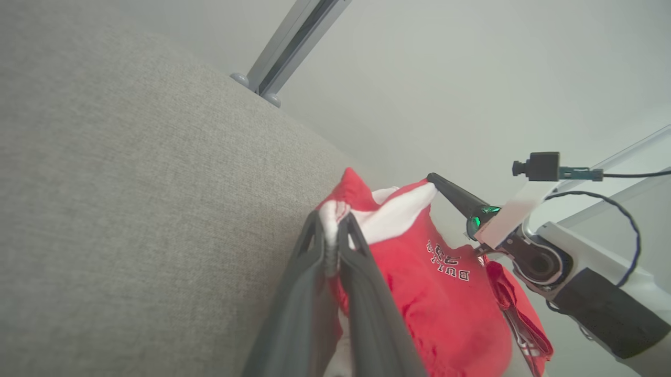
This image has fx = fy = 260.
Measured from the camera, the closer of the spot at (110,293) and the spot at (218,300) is the spot at (110,293).
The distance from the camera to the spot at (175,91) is 169mm.
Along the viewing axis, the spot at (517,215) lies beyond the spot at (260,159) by 55mm.
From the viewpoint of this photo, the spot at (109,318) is 81mm away.
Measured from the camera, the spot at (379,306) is 64mm away.
